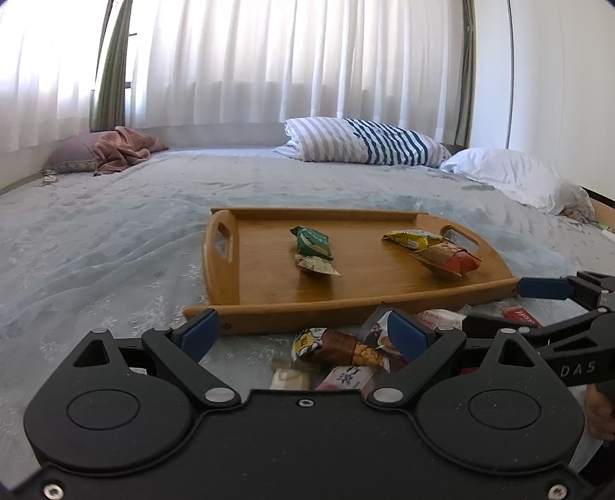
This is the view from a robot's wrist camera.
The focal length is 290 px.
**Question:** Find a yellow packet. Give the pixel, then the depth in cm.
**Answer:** (413, 237), 36.0 centimetres

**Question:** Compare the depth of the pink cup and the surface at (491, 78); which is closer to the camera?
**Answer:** Pink cup not found

